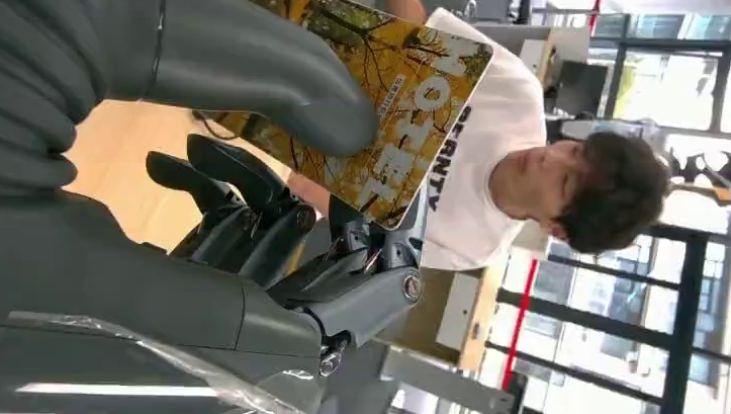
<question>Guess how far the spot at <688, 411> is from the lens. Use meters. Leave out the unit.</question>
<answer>3.806</answer>
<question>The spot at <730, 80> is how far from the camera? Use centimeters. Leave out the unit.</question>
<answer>424.7</answer>
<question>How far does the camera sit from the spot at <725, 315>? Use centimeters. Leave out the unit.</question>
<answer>383.5</answer>
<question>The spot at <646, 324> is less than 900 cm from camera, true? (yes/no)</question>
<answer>yes</answer>
